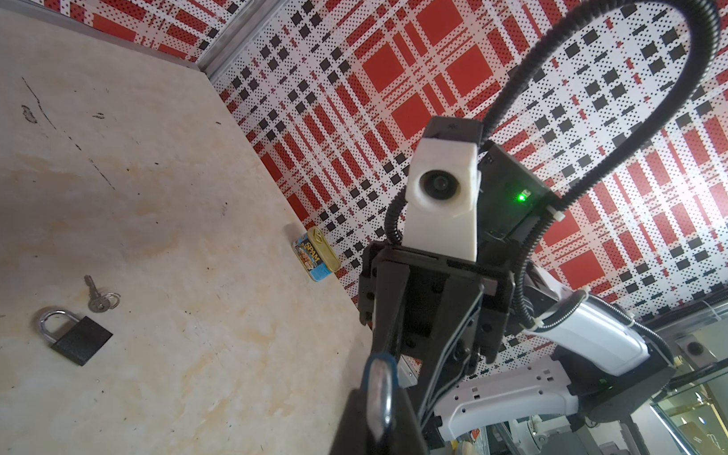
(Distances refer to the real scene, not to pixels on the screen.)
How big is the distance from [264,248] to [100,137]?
10.34 inches

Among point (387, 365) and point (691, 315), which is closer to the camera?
point (387, 365)

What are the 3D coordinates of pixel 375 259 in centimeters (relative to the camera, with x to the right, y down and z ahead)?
(0.9, 2.1, 20.2)

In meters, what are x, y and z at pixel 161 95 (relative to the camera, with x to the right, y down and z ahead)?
(-0.349, -0.213, 0.540)

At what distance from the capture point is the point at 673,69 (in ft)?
1.744

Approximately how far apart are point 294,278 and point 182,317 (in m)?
0.230

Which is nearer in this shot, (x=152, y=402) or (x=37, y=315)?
(x=37, y=315)

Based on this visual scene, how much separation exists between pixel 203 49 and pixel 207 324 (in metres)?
0.598

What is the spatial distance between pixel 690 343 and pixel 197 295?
0.920 metres

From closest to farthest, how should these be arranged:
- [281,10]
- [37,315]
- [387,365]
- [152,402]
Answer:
[387,365]
[37,315]
[152,402]
[281,10]

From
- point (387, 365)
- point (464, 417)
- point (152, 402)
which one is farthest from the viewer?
point (464, 417)

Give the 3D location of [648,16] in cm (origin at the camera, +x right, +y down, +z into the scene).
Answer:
(51.1, -35.4, 52.6)

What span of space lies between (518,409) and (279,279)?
1.386 ft

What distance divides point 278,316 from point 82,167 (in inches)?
12.06

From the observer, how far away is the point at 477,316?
185 mm

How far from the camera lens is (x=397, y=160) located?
0.694 meters

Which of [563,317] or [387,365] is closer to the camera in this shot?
[387,365]

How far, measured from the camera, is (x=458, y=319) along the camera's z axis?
16.1 cm

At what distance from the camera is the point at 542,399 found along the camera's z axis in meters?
0.395

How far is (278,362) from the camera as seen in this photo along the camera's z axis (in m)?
0.452

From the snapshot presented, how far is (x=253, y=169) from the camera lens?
65.7 centimetres

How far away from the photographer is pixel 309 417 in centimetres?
44.5

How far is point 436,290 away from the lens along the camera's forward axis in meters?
0.190
